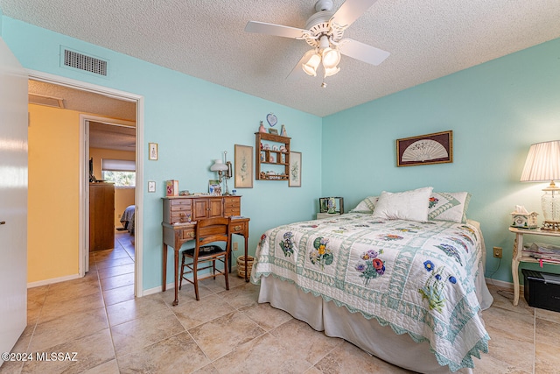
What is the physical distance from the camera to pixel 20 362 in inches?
59.6

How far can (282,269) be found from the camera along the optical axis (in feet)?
6.86

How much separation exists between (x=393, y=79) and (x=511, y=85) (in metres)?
1.19

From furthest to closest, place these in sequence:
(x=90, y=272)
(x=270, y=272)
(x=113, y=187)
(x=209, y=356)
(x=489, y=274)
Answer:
1. (x=113, y=187)
2. (x=90, y=272)
3. (x=489, y=274)
4. (x=270, y=272)
5. (x=209, y=356)

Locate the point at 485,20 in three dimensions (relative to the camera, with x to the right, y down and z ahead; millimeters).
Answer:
(1720, -1394, 1934)

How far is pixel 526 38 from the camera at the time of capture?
7.24ft

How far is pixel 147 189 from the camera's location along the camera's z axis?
2.53m

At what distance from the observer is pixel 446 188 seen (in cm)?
298

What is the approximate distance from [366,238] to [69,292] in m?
3.19

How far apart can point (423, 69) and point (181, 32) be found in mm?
2666

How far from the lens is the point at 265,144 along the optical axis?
3611 mm

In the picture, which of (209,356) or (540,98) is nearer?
(209,356)

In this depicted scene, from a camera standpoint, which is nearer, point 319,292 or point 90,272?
point 319,292

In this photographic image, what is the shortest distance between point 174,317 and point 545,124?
405 cm

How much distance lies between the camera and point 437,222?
2.56 meters

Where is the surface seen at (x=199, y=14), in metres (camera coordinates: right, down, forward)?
(-0.64, -1.38, 1.84)

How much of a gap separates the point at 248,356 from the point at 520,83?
369cm

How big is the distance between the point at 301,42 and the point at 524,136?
2.54 m

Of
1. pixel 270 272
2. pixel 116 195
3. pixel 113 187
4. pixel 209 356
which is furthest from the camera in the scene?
pixel 116 195

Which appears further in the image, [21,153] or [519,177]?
[519,177]

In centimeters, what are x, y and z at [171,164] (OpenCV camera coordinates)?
(-127, -27, 270)

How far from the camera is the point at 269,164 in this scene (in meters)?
3.68

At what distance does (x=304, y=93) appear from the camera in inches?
132
